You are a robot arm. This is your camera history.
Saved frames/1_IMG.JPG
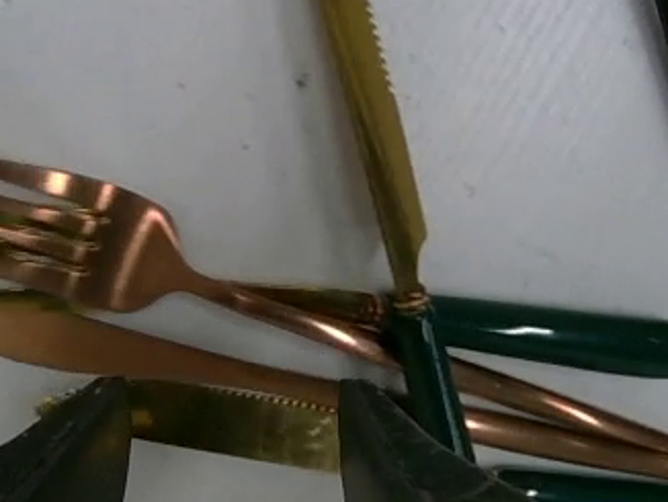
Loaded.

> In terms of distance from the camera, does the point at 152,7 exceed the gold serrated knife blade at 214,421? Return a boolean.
False
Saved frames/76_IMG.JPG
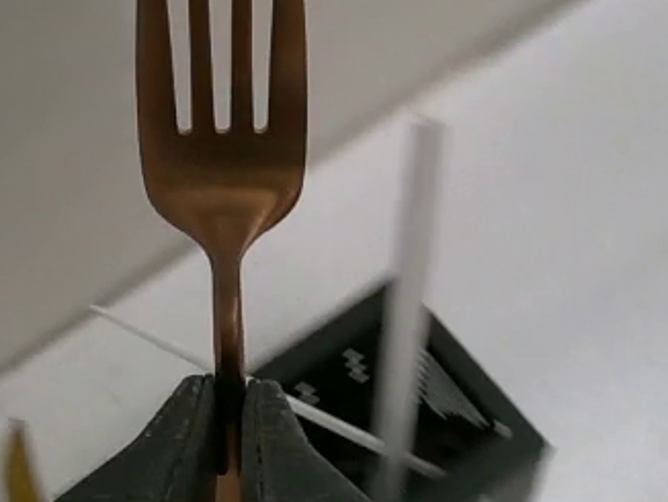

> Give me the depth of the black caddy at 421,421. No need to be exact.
379 millimetres
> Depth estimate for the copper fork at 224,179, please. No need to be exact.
128 millimetres
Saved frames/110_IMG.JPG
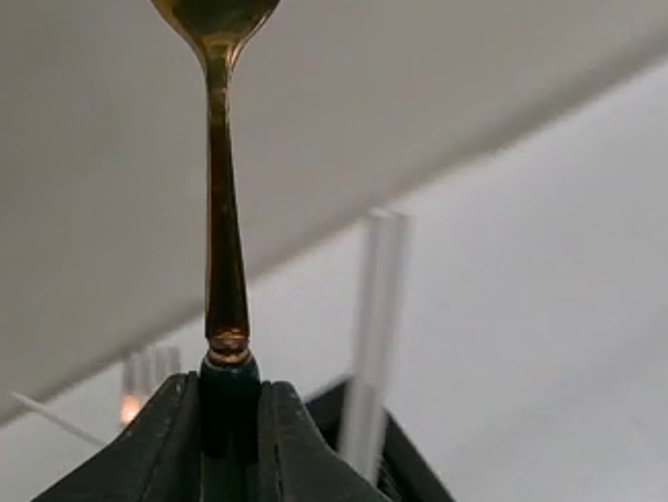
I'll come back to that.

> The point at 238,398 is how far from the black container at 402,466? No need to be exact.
191 millimetres
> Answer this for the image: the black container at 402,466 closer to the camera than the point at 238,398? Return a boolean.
False
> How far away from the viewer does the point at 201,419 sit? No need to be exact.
134 millimetres
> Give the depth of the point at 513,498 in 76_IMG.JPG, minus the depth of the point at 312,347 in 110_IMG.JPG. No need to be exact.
-138 millimetres
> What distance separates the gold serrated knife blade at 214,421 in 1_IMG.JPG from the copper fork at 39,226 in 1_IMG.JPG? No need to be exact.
61 millimetres
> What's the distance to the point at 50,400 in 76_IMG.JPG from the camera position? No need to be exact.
514 millimetres
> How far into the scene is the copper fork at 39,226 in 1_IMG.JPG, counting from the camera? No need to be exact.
166 millimetres
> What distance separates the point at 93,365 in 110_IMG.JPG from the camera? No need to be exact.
514 millimetres
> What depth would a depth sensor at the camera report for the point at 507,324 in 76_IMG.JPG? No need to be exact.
502 millimetres
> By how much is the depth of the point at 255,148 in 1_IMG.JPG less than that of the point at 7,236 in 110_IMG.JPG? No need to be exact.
246 millimetres
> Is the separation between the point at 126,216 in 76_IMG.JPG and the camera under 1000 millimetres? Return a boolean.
True
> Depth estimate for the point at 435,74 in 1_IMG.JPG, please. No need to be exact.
178 millimetres
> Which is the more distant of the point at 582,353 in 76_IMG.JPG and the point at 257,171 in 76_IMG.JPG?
The point at 582,353 in 76_IMG.JPG
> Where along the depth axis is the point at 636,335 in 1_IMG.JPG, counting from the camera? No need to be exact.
203 millimetres
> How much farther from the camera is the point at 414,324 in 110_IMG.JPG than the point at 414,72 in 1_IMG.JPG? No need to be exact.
325 millimetres
